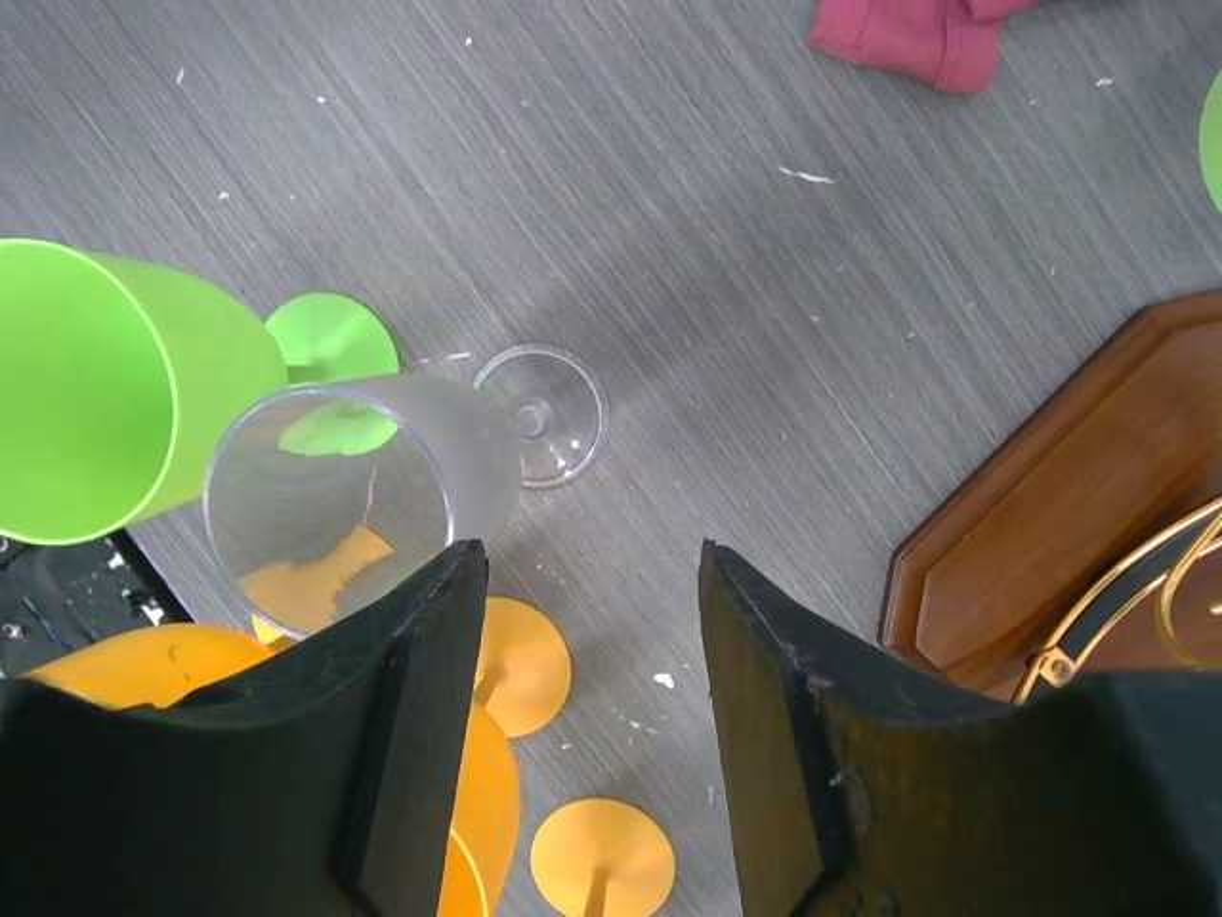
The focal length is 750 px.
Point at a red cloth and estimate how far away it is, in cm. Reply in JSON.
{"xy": [940, 42], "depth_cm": 29.4}
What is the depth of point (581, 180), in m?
0.333
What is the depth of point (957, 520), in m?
0.325
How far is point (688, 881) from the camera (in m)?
0.386
